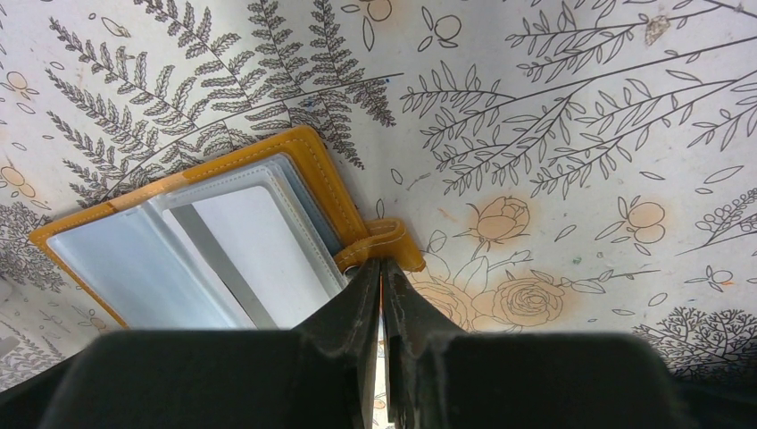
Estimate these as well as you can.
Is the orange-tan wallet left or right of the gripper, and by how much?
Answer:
Left 0.3 cm.
